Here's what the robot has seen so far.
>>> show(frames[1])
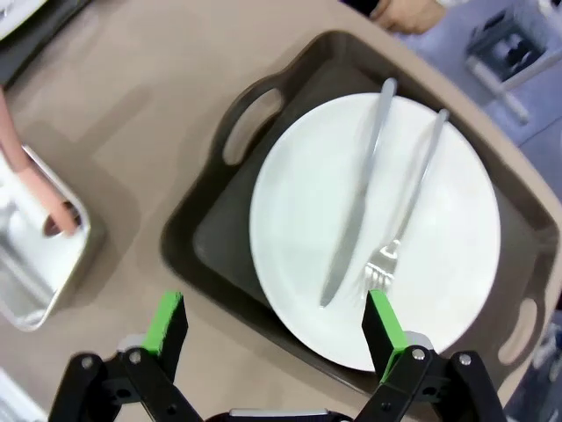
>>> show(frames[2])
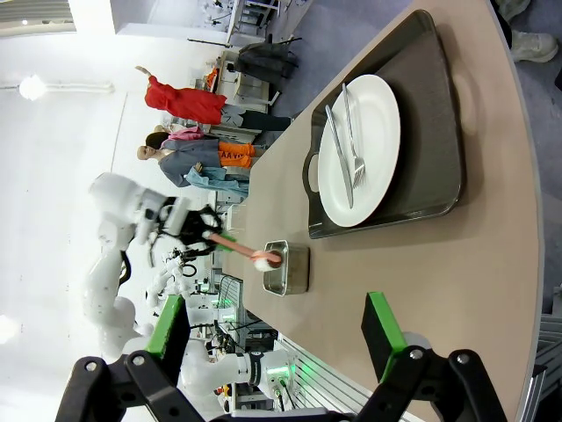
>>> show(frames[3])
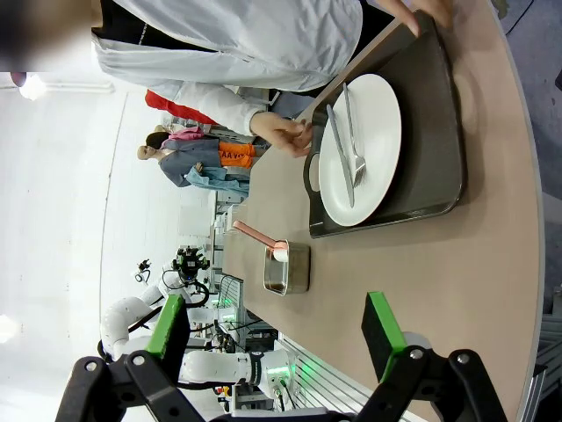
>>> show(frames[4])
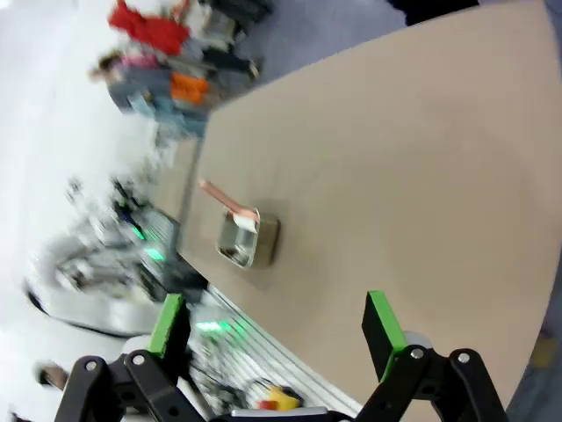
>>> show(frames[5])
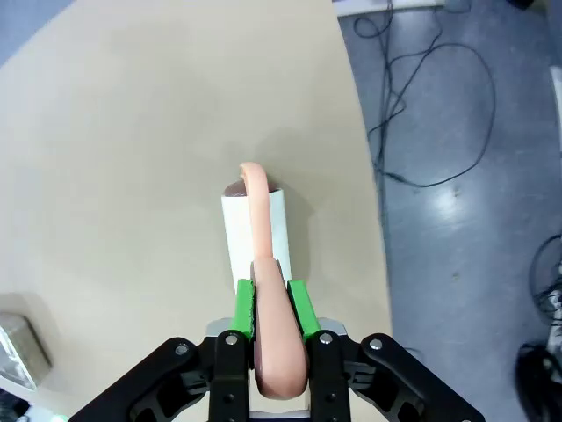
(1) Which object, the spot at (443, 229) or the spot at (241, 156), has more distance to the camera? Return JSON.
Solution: {"value": "spot at (443, 229)"}
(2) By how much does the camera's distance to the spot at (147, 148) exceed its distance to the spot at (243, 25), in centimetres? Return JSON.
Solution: {"value_cm": 4.2}
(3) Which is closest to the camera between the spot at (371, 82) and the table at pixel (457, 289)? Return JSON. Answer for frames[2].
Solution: {"value": "table at pixel (457, 289)"}
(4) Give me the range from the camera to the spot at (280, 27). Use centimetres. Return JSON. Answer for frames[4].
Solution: {"value_cm": 303.5}
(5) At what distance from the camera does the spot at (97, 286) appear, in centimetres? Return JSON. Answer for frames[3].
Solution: {"value_cm": 412.3}
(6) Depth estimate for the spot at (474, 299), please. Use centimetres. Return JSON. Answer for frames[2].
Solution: {"value_cm": 28.8}
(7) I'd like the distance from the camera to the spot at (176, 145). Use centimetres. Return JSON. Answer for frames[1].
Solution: {"value_cm": 27.8}
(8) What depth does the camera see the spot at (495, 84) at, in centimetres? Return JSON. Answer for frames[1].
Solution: {"value_cm": 126.8}
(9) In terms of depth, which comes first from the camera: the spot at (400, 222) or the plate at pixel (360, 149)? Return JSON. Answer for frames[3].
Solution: {"value": "spot at (400, 222)"}
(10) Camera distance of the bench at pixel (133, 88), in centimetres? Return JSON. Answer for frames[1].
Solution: {"value_cm": 27.7}
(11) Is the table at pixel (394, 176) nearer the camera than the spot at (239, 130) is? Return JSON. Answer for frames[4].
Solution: {"value": true}
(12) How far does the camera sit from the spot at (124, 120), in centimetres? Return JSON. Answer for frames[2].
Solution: {"value_cm": 437.7}
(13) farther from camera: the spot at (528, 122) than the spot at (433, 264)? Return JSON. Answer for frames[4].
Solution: {"value": false}
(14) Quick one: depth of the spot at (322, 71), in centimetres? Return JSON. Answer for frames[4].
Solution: {"value_cm": 63.1}
